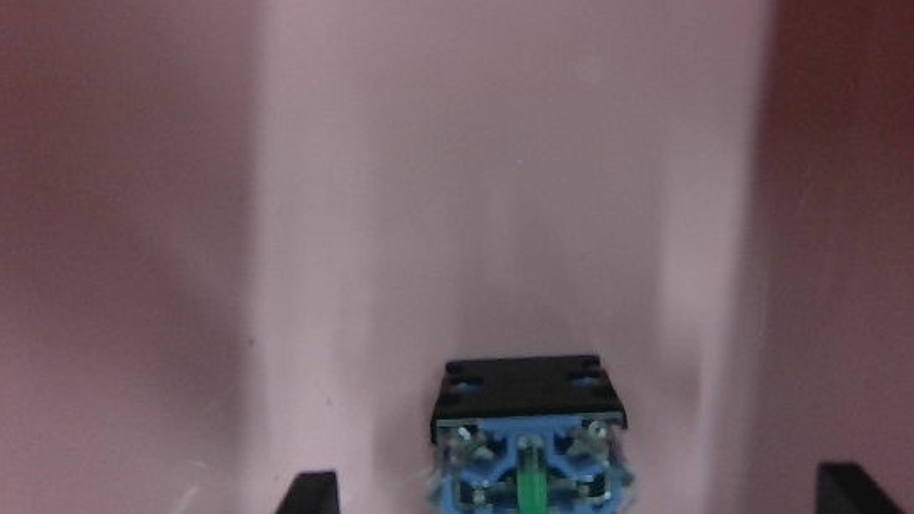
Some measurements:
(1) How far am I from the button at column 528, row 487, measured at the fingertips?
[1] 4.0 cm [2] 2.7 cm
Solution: 2
